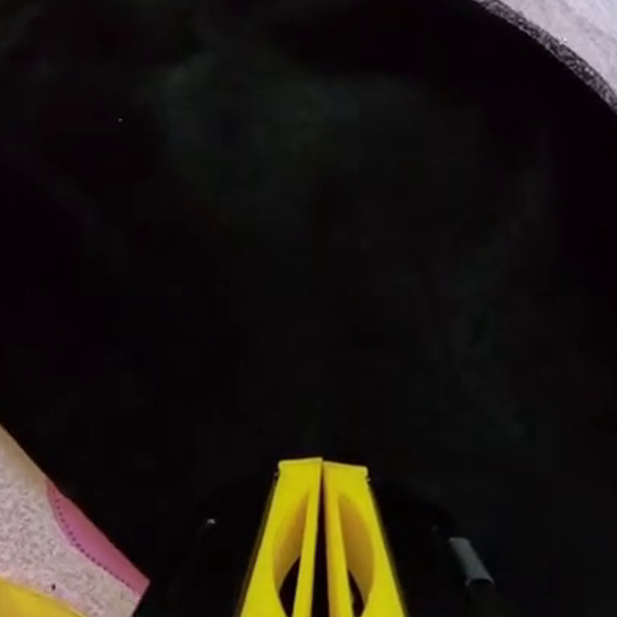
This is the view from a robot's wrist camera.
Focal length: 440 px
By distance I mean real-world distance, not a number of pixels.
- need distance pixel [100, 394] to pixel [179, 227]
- 8.1 cm
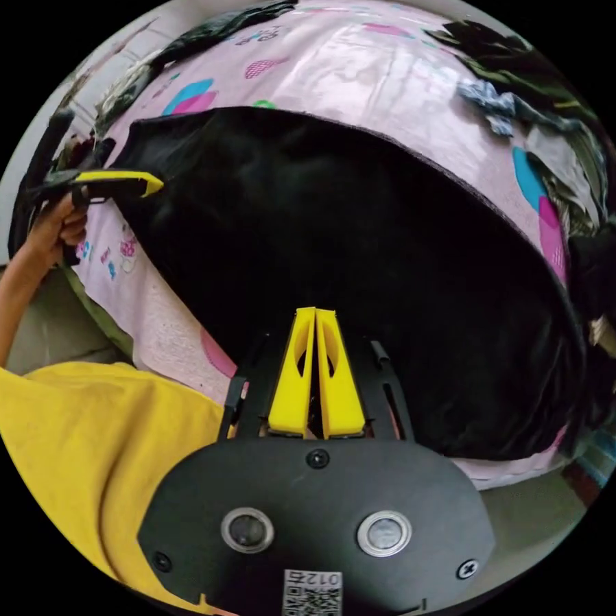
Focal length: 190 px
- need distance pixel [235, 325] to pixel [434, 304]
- 21.9 cm
